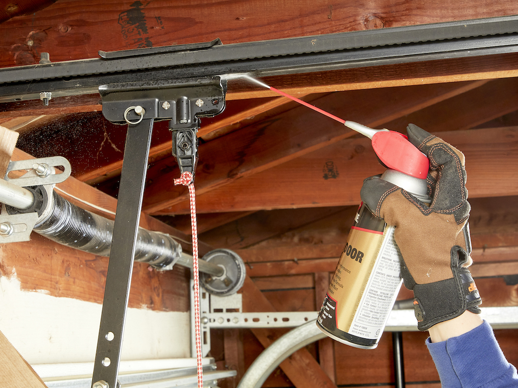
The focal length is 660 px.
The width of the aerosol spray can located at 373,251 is 60 millimeters.
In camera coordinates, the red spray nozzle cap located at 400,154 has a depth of 671 millimeters.
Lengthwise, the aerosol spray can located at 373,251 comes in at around 233 millimeters.
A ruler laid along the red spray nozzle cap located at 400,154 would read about 68 millimeters.
